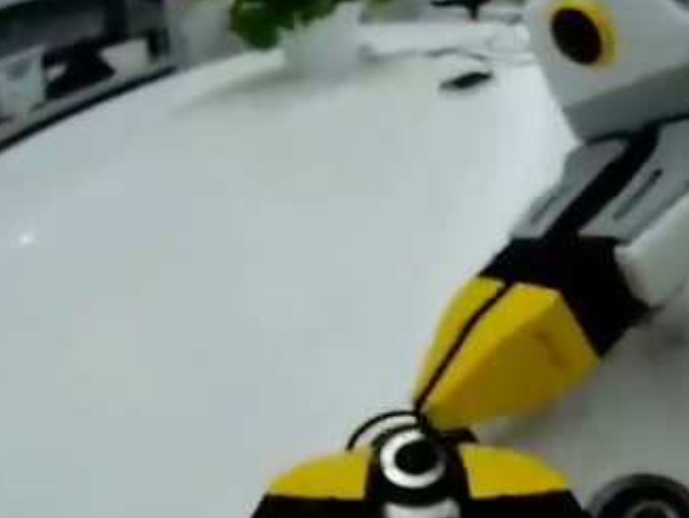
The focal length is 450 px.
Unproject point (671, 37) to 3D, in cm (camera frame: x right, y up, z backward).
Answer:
(10.2, 7.2, -10.3)

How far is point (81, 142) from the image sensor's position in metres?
0.627

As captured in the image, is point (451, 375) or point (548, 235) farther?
point (548, 235)

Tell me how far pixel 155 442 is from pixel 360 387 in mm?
88

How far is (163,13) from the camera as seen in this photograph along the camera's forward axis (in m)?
2.584

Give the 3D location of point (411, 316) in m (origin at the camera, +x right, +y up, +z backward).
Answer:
(0.031, -0.027, -0.206)

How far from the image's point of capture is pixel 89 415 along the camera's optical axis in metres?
0.173

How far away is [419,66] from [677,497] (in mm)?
780

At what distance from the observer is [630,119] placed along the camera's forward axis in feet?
0.454

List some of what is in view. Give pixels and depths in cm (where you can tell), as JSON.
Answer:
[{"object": "thin black rubber ring", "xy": [392, 423]}, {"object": "small metal wheel", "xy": [415, 457], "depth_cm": 12.5}]

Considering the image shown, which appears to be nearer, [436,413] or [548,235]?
[436,413]

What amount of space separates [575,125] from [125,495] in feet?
0.772

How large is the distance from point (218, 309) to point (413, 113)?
0.356 m

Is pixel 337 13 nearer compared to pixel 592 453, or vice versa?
pixel 592 453

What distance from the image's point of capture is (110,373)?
0.195 meters

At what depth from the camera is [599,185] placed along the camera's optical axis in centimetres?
14.6

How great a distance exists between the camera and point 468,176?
328mm

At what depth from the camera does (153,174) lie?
0.422 metres
